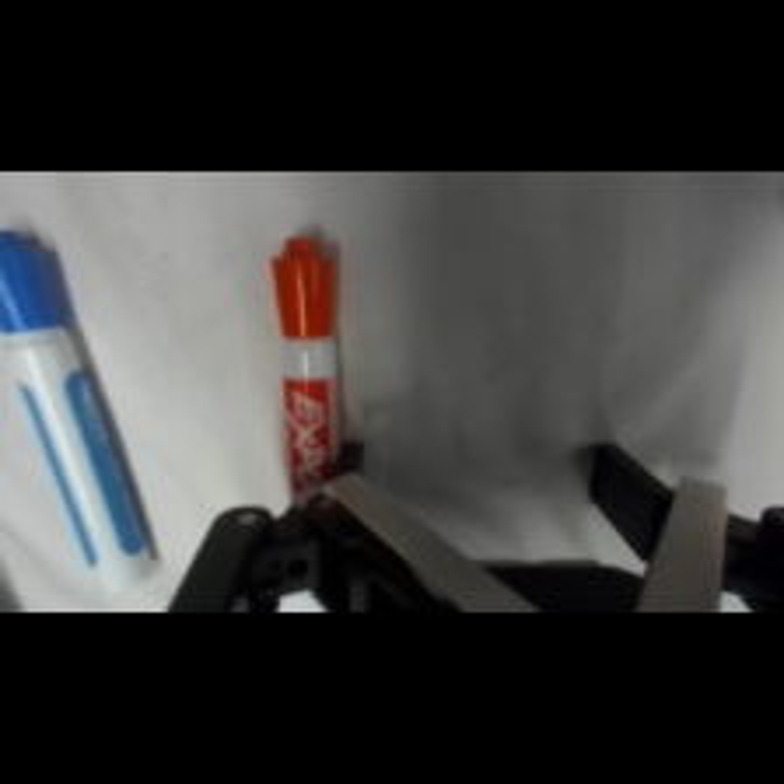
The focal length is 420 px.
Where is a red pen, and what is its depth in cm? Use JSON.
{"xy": [302, 274], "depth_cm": 11.8}
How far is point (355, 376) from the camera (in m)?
0.136
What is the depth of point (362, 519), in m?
0.094
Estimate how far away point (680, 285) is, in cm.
12.5
